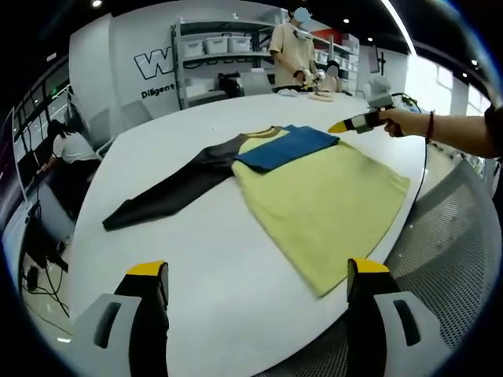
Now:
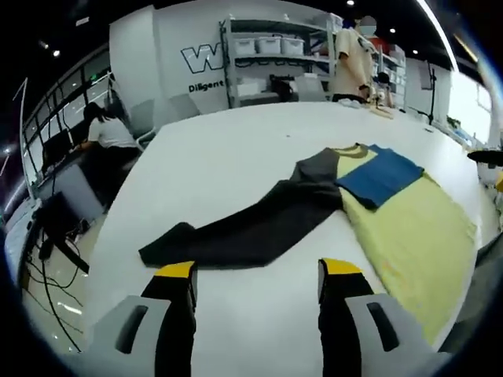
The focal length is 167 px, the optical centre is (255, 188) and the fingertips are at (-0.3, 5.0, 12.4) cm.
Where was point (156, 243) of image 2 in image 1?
[112, 215]
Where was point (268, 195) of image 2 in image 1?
[180, 172]
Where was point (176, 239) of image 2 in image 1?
[124, 209]
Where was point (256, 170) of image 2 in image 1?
[181, 158]
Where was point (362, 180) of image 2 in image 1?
[261, 152]
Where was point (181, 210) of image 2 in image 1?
[129, 194]
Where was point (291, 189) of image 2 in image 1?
[195, 165]
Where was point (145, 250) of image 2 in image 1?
[106, 221]
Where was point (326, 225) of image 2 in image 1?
[220, 187]
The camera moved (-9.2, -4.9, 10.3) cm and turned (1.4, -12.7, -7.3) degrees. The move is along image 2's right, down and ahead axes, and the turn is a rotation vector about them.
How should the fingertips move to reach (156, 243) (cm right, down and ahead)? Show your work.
Match in image 1: (112, 215)
Lens distortion: too large to triangulate
Estimated depth ~ 18.9 cm
Right of the camera ~ -13.5 cm
Down from the camera ~ 7.4 cm
From the fingertips = (right, down, depth) - fingertips = (-13.5, 7.4, 18.9) - (-0.3, 5.0, 12.4) = (-13.2, 2.4, 6.5) cm
Between the fingers? no
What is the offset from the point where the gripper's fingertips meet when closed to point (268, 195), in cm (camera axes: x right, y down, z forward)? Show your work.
Match in image 1: (180, 172)
Lens distortion: too large to triangulate
Estimated depth ~ 23.1 cm
Right of the camera = (x - centre x) * depth / focal length = (268 - 255) * 23.1 / 167 = 1.8 cm
Down from the camera = (y - centre y) * depth / focal length = (195 - 188) * 23.1 / 167 = 1.0 cm
From the fingertips = (right, down, depth) - fingertips = (1.8, 1.0, 23.1) - (-0.3, 5.0, 12.4) = (2.1, -4.0, 10.7) cm
Between the fingers? no
